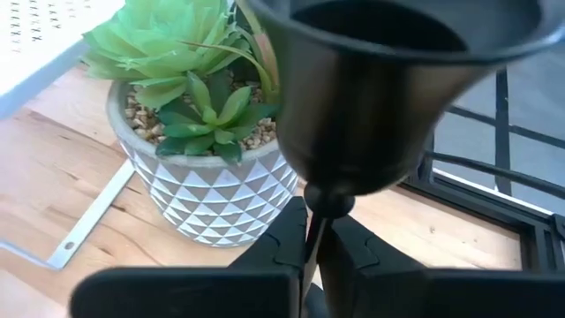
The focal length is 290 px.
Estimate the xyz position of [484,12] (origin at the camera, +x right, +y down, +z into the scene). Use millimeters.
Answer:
(45, -33, 63)

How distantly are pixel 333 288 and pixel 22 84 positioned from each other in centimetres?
19.8

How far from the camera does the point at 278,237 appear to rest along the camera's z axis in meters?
0.071

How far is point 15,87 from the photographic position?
158 millimetres

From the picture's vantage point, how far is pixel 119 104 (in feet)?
0.556

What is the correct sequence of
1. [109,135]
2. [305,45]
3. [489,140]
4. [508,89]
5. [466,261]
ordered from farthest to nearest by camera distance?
[508,89] → [489,140] → [109,135] → [466,261] → [305,45]

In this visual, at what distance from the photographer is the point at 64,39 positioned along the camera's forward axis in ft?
0.612

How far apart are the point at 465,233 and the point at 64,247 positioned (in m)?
0.353

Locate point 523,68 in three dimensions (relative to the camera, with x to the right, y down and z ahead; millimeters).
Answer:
(1690, -650, 1997)

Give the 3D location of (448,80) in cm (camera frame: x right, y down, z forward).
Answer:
(2.6, -1.2, 4.4)

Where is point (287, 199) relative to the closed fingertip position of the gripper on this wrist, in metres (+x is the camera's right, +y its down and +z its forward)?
(-0.007, 0.010, 0.106)

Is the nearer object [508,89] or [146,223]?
[146,223]

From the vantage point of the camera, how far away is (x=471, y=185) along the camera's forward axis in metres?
0.284

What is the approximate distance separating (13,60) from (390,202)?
30.6cm

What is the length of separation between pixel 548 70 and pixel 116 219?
2762 mm

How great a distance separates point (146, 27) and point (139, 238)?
17.4 centimetres

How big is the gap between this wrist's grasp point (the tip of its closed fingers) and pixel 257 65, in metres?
0.092

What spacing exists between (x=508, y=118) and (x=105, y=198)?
6.676 ft

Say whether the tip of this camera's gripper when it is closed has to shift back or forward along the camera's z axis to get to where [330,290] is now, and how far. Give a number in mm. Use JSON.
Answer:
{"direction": "back", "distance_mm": 33}

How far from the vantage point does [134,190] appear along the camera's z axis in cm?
27.6

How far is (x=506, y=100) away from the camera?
5.746ft

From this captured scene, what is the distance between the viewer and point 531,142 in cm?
153.4

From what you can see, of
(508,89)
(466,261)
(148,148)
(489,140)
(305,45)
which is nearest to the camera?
(305,45)

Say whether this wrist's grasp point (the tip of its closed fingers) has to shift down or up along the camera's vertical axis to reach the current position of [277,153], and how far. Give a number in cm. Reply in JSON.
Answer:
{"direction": "up", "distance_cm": 2.3}

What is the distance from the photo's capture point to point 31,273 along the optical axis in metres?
0.225

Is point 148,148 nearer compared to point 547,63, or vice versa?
point 148,148

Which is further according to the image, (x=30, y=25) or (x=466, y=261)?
(x=466, y=261)
